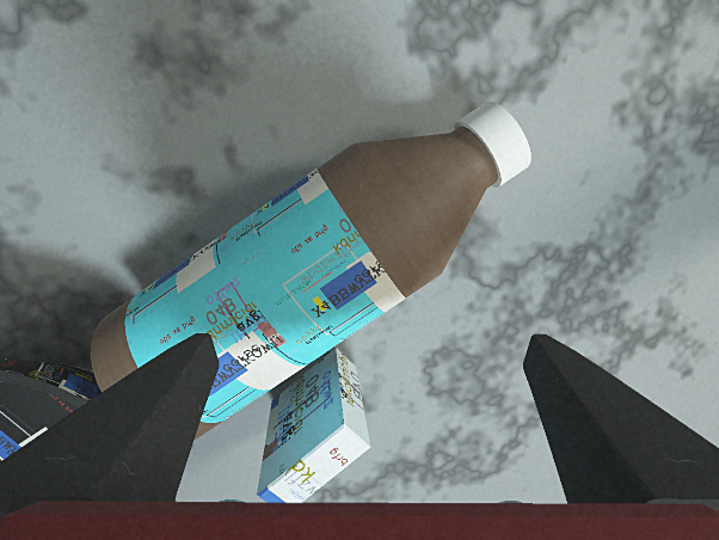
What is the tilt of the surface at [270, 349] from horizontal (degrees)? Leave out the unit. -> 14
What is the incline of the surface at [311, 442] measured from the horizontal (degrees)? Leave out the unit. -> 89
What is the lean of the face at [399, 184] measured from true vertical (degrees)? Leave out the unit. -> 52
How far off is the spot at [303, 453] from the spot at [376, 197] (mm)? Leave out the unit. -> 101
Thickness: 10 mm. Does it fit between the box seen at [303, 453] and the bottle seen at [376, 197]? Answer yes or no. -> yes
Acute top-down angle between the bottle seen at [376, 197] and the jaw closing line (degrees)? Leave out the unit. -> 34
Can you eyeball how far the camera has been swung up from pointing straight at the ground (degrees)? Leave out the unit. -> 20
